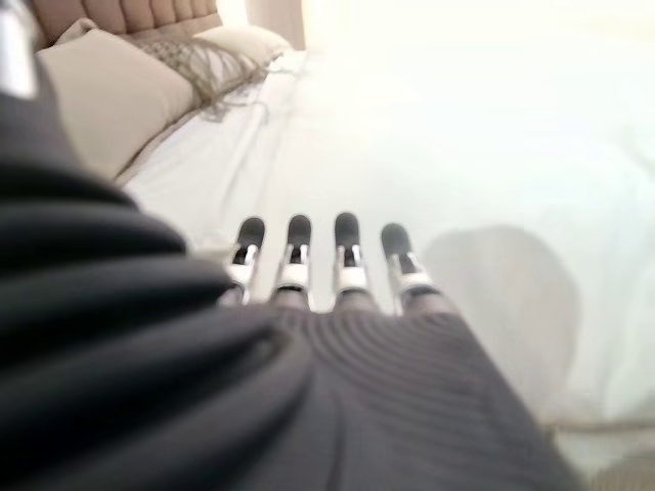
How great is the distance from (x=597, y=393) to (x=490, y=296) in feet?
0.36

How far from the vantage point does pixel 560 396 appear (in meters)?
0.26

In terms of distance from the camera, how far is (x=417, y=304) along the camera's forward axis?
8.6 centimetres

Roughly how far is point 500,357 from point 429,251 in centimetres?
12.0

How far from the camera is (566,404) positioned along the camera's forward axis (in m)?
0.26

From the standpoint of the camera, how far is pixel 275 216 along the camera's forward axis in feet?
1.50

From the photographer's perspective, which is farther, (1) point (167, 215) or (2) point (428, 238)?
(1) point (167, 215)

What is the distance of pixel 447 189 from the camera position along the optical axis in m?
0.39

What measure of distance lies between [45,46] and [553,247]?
1206 mm

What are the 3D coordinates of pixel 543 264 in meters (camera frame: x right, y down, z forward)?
(0.232, 0.024, 0.301)

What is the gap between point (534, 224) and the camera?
0.33 m

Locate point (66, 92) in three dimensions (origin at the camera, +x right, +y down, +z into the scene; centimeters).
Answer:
(-44.8, -27.7, 58.5)

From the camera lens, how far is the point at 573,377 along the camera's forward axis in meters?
0.26

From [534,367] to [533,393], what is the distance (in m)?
0.02

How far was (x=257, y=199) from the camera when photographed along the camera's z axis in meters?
0.50

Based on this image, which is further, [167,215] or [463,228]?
[167,215]
